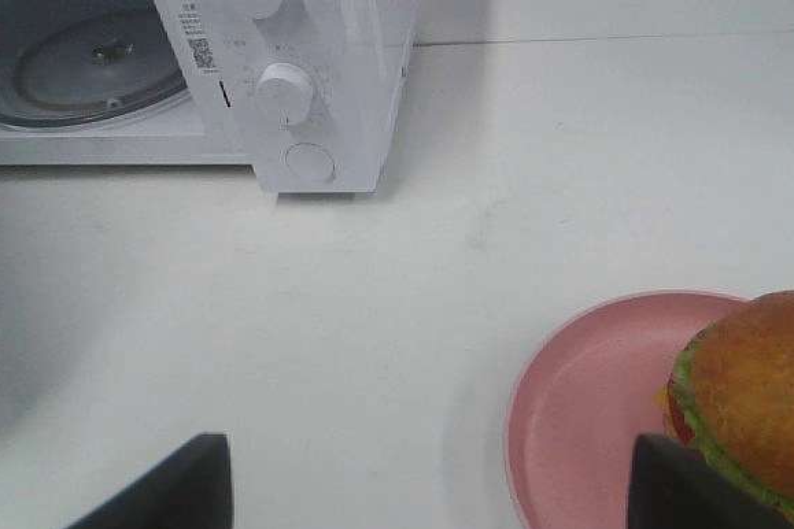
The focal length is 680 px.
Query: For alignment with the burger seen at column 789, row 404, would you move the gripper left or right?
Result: right
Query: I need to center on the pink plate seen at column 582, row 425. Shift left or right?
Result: right
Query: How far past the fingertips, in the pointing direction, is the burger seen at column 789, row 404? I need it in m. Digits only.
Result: 0.133
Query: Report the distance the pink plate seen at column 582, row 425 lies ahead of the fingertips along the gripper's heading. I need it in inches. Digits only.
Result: 9.2
